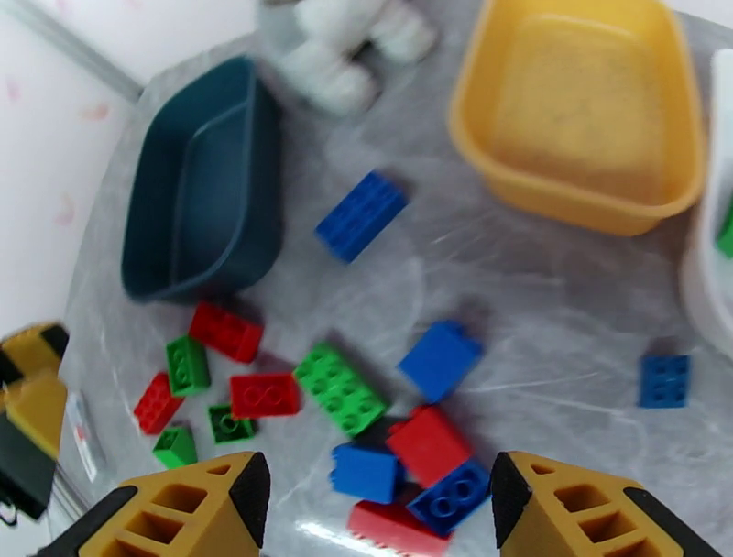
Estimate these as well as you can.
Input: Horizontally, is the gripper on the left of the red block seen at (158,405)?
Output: no
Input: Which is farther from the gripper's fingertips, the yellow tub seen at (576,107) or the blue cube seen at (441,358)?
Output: the yellow tub
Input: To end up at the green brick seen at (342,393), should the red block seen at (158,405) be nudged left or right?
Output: right
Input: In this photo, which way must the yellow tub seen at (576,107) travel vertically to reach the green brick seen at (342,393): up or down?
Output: down
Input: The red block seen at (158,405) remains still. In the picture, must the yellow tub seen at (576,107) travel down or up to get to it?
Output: down
